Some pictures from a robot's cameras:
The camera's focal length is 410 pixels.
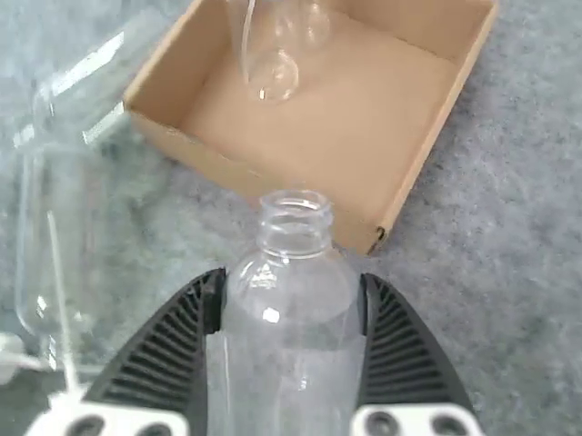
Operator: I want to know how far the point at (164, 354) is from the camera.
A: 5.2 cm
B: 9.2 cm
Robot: B
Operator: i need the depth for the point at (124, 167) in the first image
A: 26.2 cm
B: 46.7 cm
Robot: A
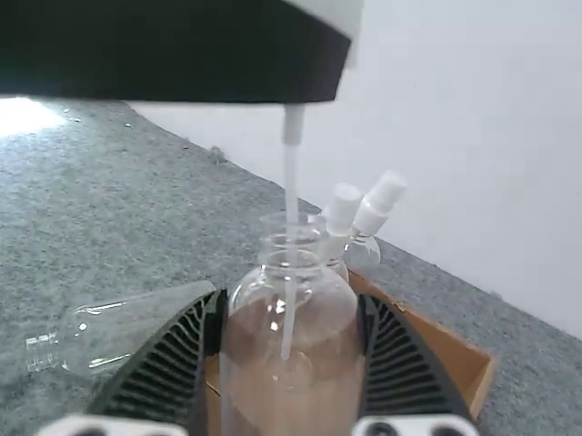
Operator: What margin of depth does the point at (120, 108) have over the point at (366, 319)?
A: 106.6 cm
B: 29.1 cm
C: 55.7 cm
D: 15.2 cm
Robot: C
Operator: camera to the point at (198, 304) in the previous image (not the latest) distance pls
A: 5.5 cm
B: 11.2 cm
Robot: B
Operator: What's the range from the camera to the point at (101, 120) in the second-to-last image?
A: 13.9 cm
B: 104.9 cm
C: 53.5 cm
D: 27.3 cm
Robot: D
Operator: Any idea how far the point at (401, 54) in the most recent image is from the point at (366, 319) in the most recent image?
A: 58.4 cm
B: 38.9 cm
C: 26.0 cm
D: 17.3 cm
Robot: B
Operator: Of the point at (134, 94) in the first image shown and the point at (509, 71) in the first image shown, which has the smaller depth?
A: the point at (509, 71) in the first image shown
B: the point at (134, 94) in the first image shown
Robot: B
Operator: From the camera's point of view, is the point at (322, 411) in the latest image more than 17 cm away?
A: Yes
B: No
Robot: B
